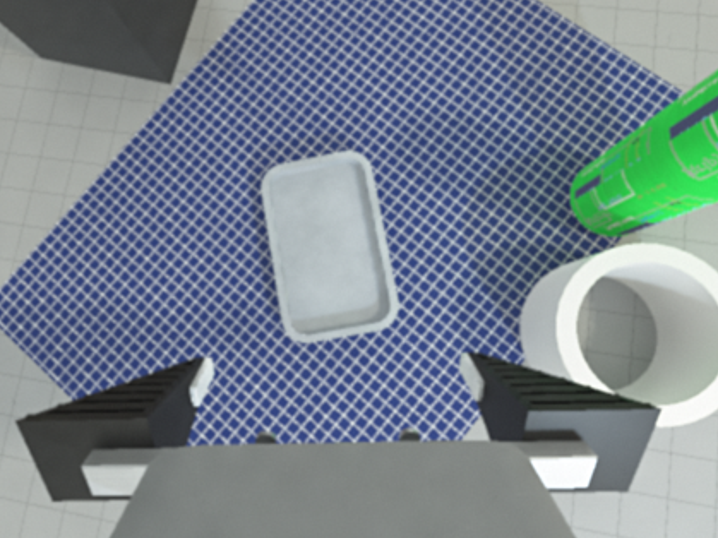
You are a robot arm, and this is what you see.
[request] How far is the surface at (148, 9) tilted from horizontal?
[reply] 90 degrees
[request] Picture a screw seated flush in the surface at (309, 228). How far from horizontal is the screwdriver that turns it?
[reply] 90 degrees
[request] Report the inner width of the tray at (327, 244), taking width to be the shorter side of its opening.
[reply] 2.7 inches
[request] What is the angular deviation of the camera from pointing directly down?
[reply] 10 degrees
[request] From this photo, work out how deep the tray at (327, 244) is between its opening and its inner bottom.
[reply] 0.3 inches
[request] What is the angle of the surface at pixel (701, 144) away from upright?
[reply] 0 degrees
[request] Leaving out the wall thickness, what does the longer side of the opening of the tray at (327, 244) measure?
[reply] 4.5 inches
